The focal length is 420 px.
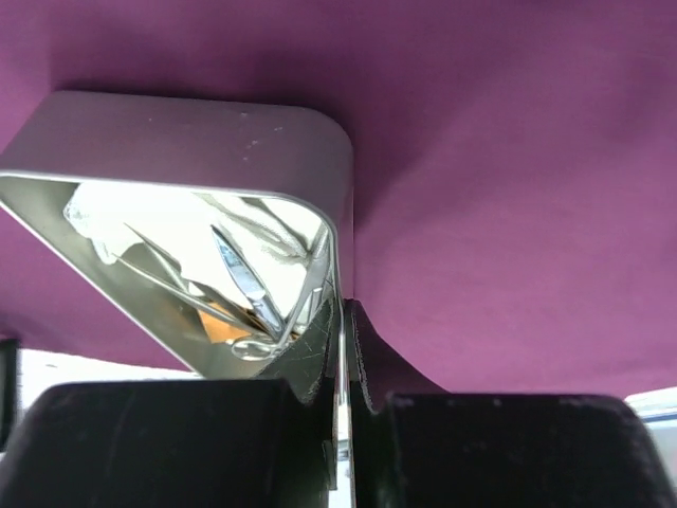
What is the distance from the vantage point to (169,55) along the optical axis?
0.325 feet

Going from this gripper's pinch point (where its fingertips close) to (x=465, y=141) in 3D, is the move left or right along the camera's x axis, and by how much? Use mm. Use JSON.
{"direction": "right", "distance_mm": 34}

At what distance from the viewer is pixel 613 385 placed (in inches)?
10.94

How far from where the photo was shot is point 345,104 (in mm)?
107

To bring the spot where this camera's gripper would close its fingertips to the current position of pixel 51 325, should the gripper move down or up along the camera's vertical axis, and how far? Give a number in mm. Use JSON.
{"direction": "down", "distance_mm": 25}

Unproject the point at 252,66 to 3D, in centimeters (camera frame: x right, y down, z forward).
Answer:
(-2.3, -4.7, 10.0)

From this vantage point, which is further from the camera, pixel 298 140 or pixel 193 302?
pixel 193 302

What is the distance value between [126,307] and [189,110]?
97 mm

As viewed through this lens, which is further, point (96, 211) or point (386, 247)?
point (386, 247)

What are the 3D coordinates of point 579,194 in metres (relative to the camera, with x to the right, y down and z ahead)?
(0.072, -0.021, 0.128)

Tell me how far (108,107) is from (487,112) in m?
0.10

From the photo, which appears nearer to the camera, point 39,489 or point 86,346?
point 39,489

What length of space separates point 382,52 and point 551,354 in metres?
0.21

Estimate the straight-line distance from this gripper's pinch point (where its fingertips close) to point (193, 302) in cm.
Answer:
7.5

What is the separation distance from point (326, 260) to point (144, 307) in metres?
0.09

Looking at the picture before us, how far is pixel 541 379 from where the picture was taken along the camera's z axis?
0.925 feet

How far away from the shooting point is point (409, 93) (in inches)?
4.05

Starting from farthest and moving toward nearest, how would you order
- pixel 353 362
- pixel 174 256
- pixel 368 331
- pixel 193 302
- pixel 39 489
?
pixel 193 302 > pixel 174 256 > pixel 368 331 > pixel 353 362 > pixel 39 489

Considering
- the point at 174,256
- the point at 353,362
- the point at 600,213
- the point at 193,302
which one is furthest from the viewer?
the point at 193,302

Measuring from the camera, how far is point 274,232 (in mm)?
139

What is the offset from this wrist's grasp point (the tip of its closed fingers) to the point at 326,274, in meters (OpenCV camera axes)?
(-0.006, -0.013, 0.002)

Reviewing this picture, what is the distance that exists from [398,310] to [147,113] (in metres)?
0.14

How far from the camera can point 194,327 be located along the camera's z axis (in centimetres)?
20.6

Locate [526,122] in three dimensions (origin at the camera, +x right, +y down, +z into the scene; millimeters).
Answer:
(46, -36, 107)

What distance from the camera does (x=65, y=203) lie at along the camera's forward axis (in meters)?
0.13

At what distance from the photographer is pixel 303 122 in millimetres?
105

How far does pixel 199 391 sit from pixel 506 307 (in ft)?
0.61
